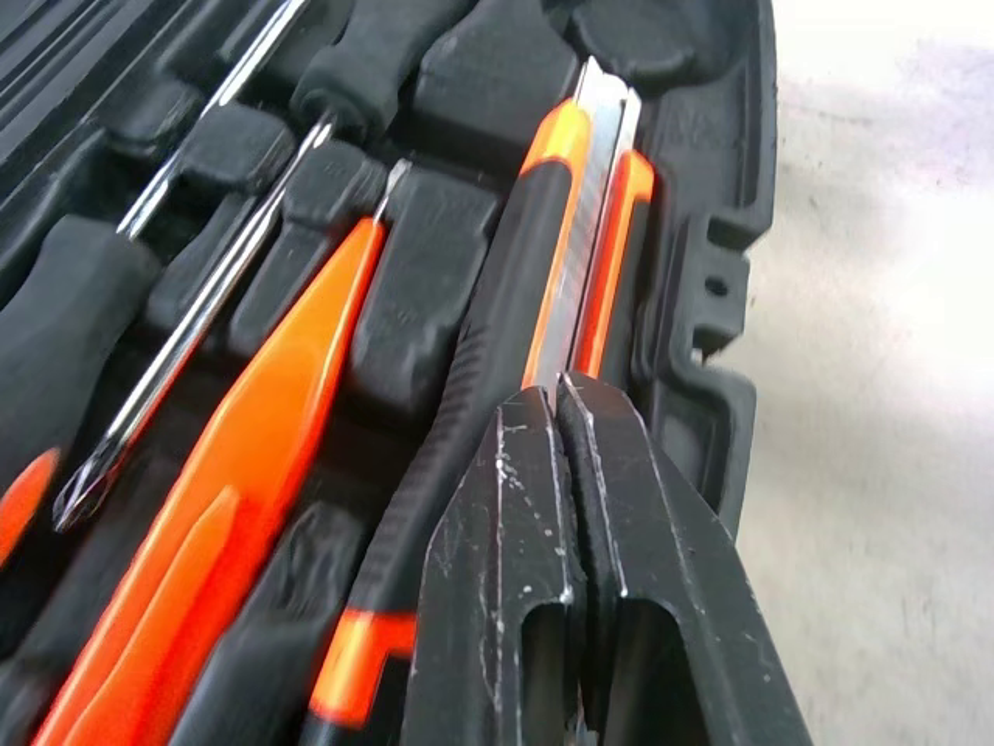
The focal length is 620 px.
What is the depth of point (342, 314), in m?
0.113
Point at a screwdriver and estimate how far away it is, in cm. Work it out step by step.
Location: (184, 586)
Edge pixels: (199, 441), (296, 494)
Size in pixels = √((296 - 199)² + (494 - 441)²) = 111 px
Real size ≈ 1.7 cm
Distance from the camera = focal length × real size / size in pixels = 620 × 1.7 / 111 = 9.5 cm
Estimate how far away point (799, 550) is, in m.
0.119
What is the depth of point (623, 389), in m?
0.119
